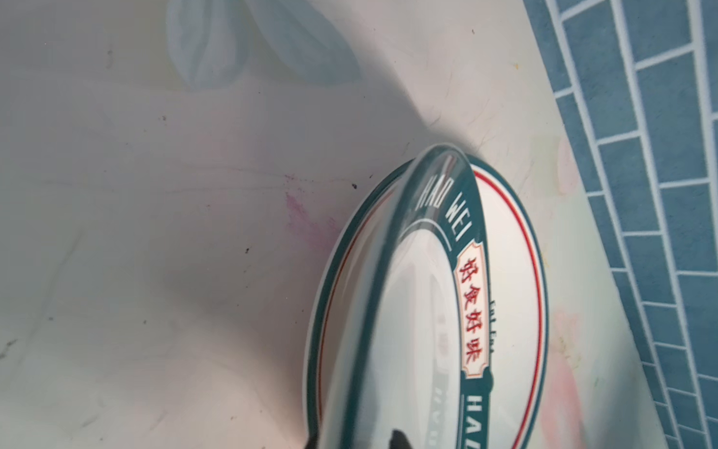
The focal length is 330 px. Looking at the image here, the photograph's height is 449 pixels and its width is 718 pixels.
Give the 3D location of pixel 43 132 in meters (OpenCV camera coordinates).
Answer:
(-0.094, -0.025, 0.098)

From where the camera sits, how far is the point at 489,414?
209 millimetres

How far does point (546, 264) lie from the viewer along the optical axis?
0.966ft

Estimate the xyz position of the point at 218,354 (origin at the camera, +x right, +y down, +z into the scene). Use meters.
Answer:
(-0.054, 0.047, 0.121)

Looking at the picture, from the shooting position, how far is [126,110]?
11.1 centimetres

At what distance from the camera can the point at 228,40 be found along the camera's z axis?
135 millimetres

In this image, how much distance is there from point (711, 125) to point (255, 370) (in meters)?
0.41

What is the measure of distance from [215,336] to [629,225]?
46.1cm

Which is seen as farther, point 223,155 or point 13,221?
point 223,155

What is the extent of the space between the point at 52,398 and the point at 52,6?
110mm

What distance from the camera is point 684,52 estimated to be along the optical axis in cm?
27.7

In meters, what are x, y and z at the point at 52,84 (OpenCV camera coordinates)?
(-0.092, -0.039, 0.101)

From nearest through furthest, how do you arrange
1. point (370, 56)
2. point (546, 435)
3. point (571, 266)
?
point (370, 56) → point (546, 435) → point (571, 266)

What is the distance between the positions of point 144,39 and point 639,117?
394 millimetres

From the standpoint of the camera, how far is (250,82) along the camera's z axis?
0.14m

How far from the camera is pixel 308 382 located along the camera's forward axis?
117mm

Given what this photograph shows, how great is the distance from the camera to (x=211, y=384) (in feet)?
0.39

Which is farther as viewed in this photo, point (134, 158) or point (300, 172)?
point (300, 172)

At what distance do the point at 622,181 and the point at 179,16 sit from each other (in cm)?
42.6

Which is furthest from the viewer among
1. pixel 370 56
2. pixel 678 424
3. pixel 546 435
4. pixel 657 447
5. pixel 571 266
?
pixel 678 424

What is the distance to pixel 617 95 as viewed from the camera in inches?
12.55

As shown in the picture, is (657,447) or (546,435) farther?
(657,447)

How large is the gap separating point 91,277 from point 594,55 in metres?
0.39
